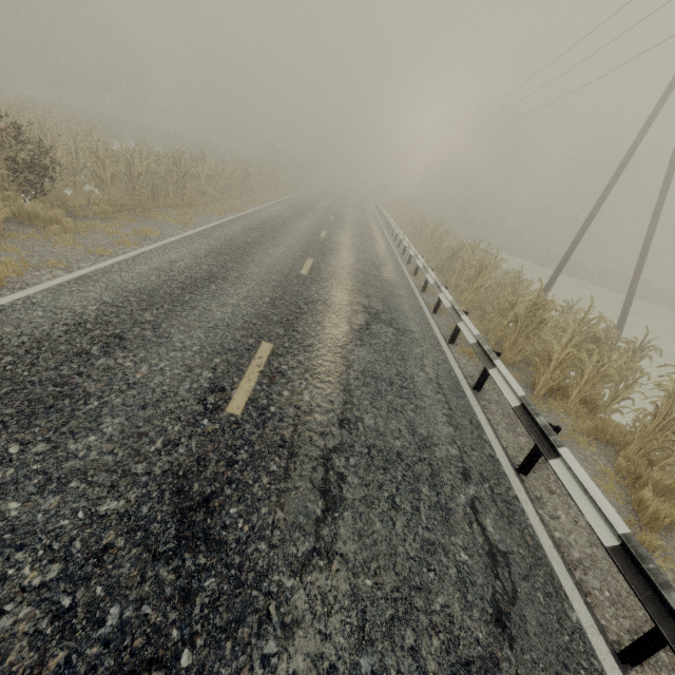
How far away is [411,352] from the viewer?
676cm

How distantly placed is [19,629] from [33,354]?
2.96m

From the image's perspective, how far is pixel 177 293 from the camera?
614 cm

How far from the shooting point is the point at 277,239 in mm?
11750

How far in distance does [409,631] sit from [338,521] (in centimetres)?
92

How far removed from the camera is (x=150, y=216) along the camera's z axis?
10.8m

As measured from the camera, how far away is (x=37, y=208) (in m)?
7.73

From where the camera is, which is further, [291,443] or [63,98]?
[63,98]

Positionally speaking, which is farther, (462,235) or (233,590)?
(462,235)

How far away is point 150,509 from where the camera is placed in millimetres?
2666

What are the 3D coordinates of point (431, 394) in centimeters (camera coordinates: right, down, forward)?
(155, 94, 554)

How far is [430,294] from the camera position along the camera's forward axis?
39.3 feet

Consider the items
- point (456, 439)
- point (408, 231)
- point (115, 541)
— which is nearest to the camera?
point (115, 541)

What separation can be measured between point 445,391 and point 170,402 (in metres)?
4.25

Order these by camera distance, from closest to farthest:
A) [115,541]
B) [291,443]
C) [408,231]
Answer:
[115,541], [291,443], [408,231]

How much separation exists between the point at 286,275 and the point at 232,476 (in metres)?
6.16

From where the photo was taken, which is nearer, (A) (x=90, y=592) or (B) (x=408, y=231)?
(A) (x=90, y=592)

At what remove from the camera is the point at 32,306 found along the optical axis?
15.5 ft

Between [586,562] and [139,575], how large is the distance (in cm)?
440

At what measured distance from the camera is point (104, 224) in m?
8.93
